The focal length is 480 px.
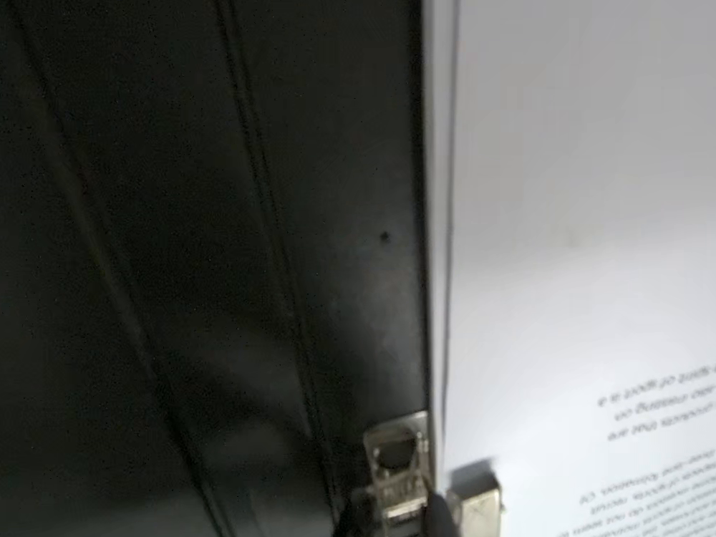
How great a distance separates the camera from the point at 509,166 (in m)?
0.07

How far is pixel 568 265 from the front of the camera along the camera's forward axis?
0.255 ft

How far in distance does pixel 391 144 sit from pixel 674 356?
7.9cm

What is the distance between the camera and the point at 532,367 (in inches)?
3.53

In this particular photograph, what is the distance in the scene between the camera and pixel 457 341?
8.3 cm

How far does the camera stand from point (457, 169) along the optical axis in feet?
0.21

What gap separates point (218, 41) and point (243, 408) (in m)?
0.05

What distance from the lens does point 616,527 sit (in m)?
0.13

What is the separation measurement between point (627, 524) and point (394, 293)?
108mm

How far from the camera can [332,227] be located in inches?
2.69

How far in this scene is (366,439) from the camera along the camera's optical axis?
0.09 metres

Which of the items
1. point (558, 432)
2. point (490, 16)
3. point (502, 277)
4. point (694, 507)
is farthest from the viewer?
point (694, 507)

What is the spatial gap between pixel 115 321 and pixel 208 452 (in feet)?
0.09

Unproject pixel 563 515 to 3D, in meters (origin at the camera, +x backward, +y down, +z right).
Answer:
(-0.119, 0.059, 0.053)

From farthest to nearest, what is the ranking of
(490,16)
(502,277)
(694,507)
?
(694,507)
(502,277)
(490,16)

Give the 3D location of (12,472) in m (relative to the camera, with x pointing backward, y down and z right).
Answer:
(-0.081, 0.029, -0.052)

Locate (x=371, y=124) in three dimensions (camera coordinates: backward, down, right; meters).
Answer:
(-0.061, -0.017, 0.002)

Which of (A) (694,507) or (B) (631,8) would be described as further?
(A) (694,507)

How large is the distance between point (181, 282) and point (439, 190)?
3.8 cm

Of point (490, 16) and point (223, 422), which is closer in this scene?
point (490, 16)

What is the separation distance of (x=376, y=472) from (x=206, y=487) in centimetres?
3.1

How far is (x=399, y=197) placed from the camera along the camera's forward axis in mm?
67

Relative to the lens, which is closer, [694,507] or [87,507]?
[87,507]
